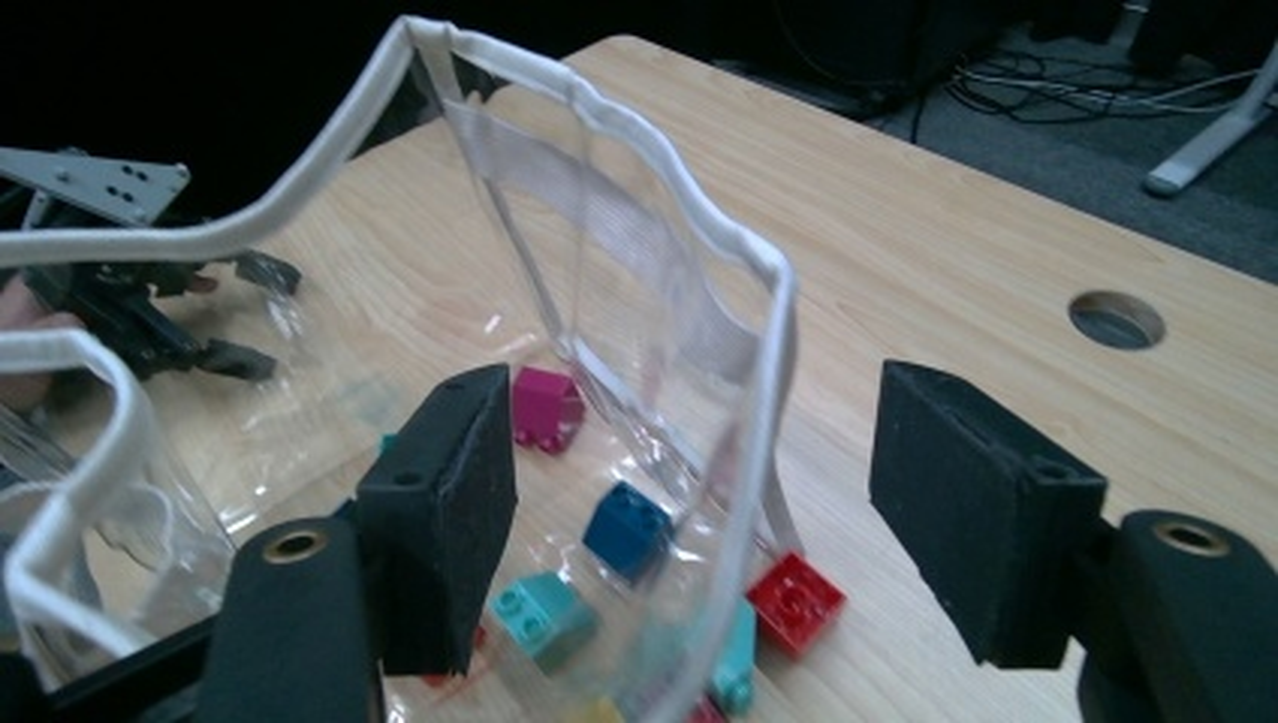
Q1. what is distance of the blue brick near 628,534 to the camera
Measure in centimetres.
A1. The depth is 29.4 cm.

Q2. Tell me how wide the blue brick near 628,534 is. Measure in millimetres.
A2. Roughly 33 mm.

